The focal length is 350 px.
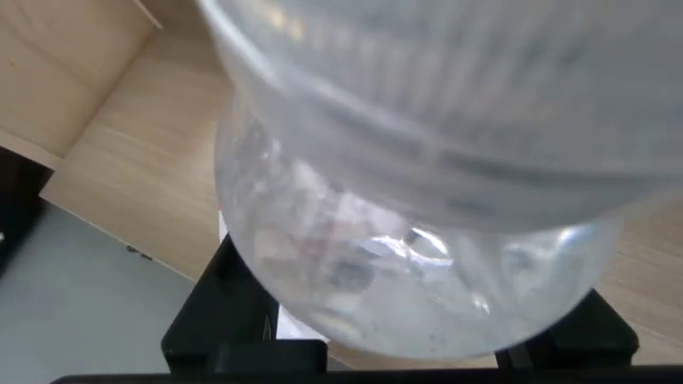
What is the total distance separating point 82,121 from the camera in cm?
54.4

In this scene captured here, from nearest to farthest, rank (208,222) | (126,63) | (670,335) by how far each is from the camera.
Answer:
(670,335), (208,222), (126,63)

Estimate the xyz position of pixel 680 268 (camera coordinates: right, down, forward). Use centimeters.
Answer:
(28.9, 6.5, 29.3)

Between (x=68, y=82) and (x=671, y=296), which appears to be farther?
(x=68, y=82)

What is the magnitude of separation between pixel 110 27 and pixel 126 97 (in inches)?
4.25

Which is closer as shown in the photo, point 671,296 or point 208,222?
point 671,296

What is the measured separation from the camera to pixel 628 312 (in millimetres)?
289

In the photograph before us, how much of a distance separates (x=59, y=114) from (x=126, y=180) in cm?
15.6

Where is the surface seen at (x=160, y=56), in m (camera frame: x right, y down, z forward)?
(-0.311, -0.236, 0.599)

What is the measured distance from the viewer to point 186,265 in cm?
40.6

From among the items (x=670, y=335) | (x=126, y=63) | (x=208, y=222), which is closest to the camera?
(x=670, y=335)

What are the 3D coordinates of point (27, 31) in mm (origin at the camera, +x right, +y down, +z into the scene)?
(-410, -210, 452)

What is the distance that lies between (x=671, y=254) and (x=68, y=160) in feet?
2.516

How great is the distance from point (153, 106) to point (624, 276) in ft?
2.084

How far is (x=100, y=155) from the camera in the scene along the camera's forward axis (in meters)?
0.530

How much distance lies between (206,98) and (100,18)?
192 mm

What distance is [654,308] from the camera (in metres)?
0.285

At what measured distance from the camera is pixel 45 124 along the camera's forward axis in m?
0.506

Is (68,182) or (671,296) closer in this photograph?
(671,296)

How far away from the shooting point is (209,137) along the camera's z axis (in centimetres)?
48.8

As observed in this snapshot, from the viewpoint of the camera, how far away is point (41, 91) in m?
0.487

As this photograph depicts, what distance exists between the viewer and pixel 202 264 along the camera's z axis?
401mm

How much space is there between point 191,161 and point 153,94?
17.6cm
